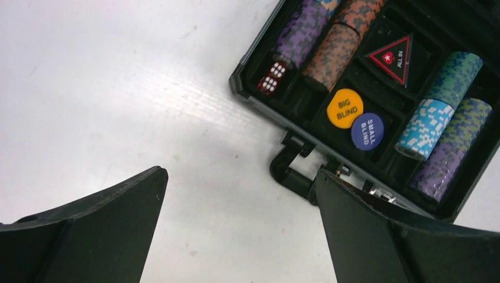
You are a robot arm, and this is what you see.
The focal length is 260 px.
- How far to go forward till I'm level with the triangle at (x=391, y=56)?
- 20.9 centimeters in the pointing direction.
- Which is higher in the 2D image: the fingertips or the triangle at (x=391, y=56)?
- The triangle at (x=391, y=56) is higher in the 2D image.
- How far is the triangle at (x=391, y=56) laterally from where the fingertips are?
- Something like 18.3 centimeters right.
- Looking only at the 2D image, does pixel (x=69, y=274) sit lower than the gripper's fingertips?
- Yes.
